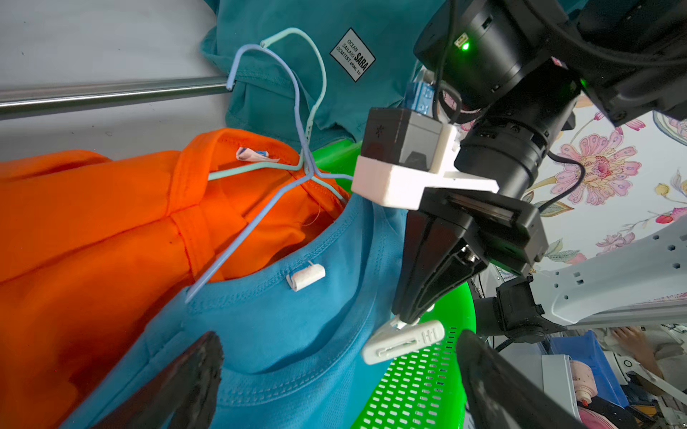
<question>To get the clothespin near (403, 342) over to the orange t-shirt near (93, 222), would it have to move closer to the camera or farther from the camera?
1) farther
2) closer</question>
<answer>2</answer>
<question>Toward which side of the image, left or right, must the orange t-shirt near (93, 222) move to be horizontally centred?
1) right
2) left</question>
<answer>1</answer>
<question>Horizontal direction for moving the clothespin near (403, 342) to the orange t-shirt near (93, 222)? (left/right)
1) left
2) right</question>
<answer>1</answer>
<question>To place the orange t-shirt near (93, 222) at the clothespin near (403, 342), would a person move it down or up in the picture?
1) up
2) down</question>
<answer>2</answer>
